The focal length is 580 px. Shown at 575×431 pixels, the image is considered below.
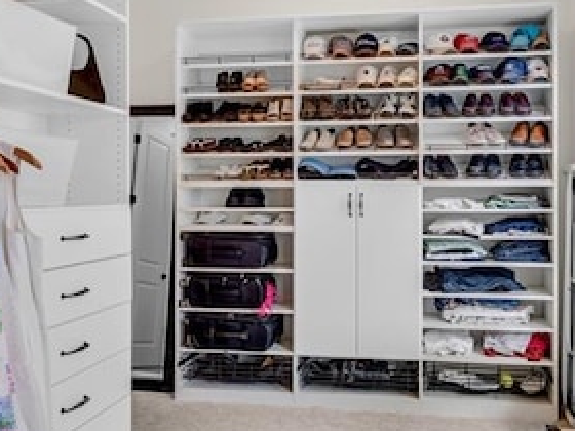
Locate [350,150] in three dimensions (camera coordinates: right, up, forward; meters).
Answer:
(0.37, 0.38, 3.31)

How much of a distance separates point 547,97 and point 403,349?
166 centimetres

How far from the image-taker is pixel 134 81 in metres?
3.93

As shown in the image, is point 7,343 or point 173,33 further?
point 173,33

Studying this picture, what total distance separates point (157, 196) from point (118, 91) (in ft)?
5.61

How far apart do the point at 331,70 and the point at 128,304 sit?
79.0 inches

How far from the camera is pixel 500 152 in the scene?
3.15 meters

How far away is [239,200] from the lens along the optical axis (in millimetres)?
3609

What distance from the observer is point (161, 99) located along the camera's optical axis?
153 inches

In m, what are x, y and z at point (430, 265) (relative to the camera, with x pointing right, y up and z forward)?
(0.83, -0.28, 3.31)

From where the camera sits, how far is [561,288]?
3.13 m

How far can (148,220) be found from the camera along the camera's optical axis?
13.0 ft

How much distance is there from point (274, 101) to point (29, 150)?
1828 mm

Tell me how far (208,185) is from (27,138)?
1.72m

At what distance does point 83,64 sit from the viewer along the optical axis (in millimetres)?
2230

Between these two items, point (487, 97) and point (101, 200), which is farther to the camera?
point (487, 97)

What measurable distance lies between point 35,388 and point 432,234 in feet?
7.41

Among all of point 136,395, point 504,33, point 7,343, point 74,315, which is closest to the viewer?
point 7,343

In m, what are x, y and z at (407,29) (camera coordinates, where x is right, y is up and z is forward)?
(0.75, 1.16, 3.45)

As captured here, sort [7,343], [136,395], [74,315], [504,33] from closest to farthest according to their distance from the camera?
1. [7,343]
2. [74,315]
3. [504,33]
4. [136,395]

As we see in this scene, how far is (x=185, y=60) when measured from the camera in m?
3.67

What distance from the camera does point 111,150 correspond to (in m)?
2.26

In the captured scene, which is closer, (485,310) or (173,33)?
(485,310)
